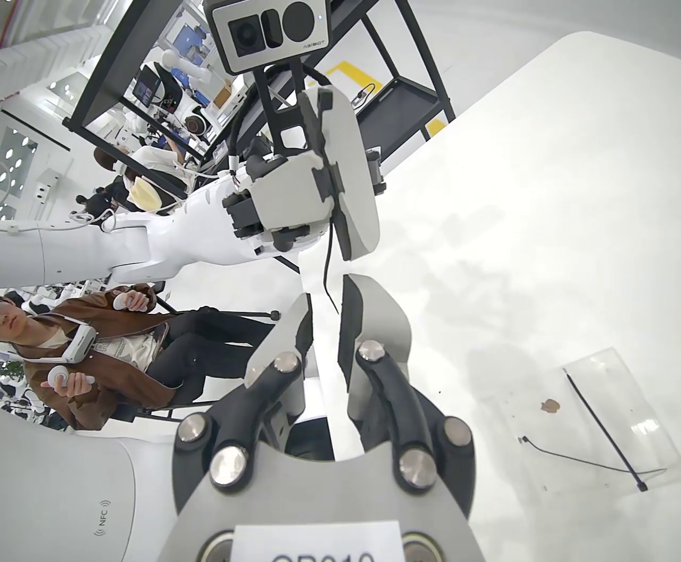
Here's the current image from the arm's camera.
Measured from the camera, the point at (321, 40) is fourteen centimetres away.
The point at (530, 370) is at a depth of twenty-three centimetres.
Of the point at (263, 401) and the point at (185, 25), nearest the camera position is the point at (263, 401).
A straight line from the point at (530, 370) to the point at (185, 25) would be four hundred twenty-nine centimetres long.
